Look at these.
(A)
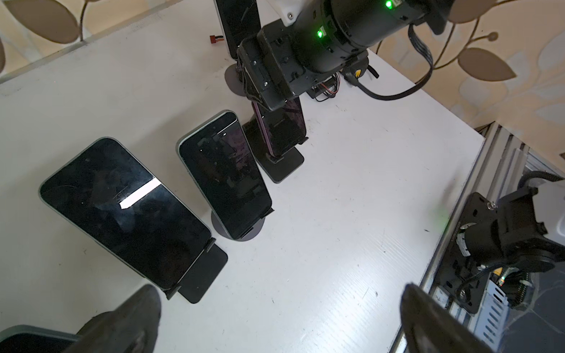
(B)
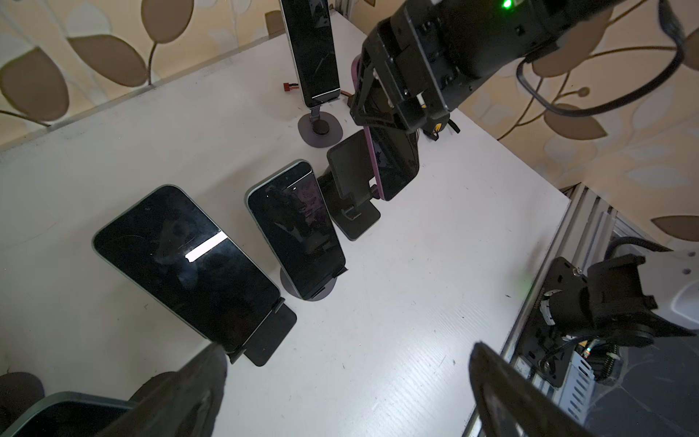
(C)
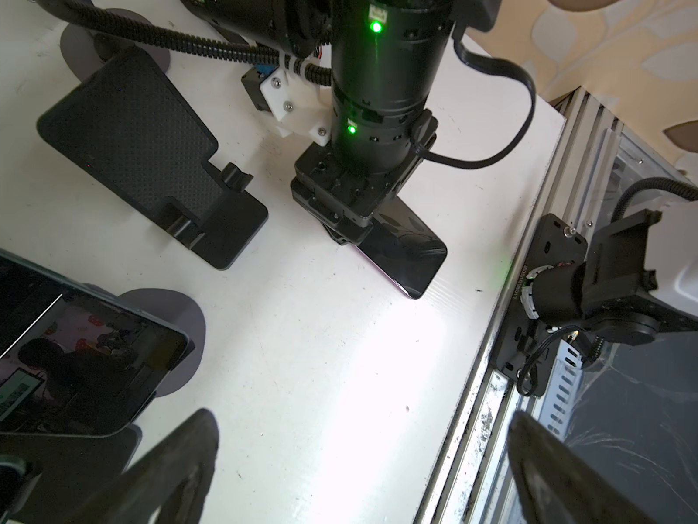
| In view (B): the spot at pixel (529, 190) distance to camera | 50 cm. |
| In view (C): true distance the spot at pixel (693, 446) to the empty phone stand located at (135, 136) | 66 cm. |
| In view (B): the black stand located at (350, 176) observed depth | 33 cm. |
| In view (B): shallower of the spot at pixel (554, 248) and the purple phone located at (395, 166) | The purple phone located at (395, 166). |
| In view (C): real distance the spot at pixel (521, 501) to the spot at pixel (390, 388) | 21 cm. |
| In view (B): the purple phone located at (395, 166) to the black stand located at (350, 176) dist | 7 cm. |
